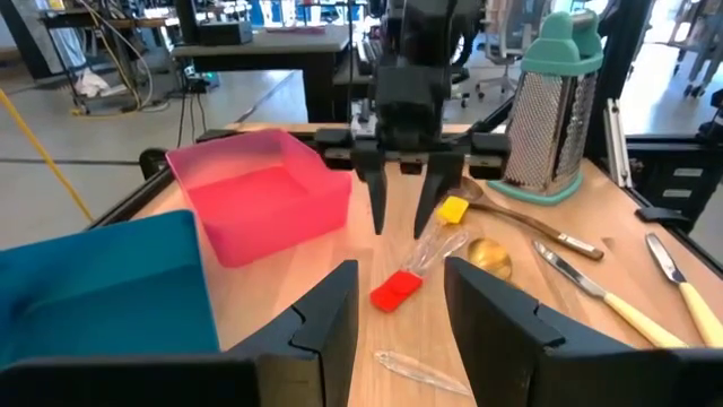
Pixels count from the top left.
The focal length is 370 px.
Looking at the surface at (610, 80) and the surface at (90, 176), what sits nearer the lens is the surface at (610, 80).
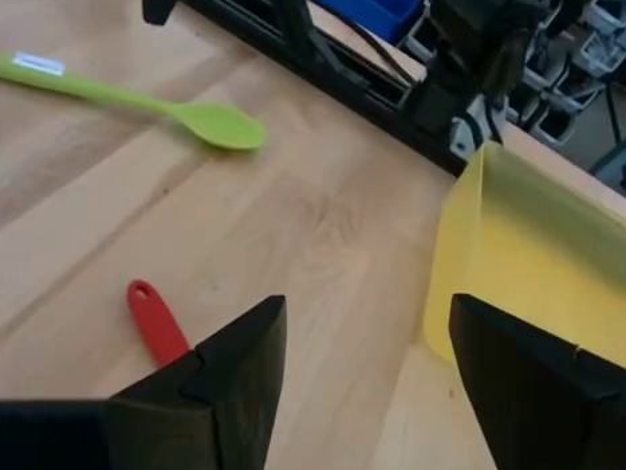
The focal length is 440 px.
Looking at the surface at (113, 79) and the surface at (280, 58), what sits nearer the lens is the surface at (113, 79).
